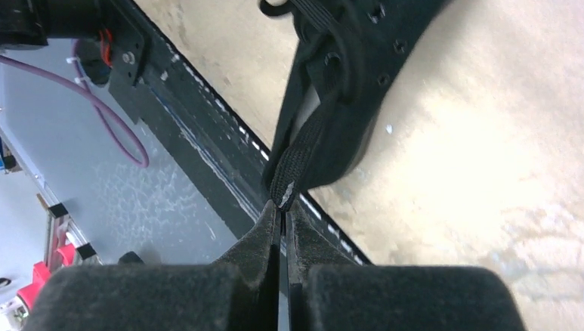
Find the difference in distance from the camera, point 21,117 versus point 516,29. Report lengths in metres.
0.466 meters
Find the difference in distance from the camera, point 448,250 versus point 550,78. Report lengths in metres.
0.063 meters
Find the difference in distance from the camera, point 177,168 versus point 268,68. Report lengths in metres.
0.109 meters
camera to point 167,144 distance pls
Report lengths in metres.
0.391 meters
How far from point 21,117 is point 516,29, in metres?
0.816 meters
